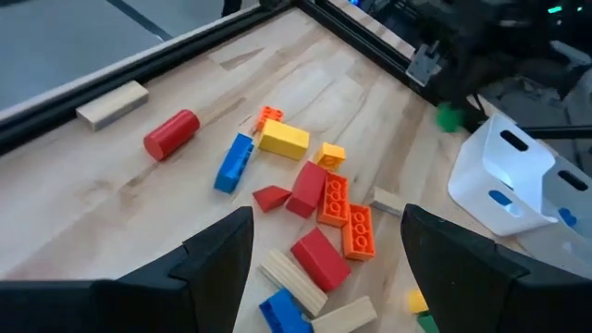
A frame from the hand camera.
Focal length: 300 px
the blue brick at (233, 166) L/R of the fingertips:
left
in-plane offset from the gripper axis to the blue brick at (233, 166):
left by 83 mm, then down by 54 mm
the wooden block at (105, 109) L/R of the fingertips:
left
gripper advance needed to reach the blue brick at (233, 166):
216 mm
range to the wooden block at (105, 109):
328 mm
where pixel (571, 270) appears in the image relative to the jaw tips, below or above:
below
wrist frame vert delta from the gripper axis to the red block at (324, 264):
down by 143 mm
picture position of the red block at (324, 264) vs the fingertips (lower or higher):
lower
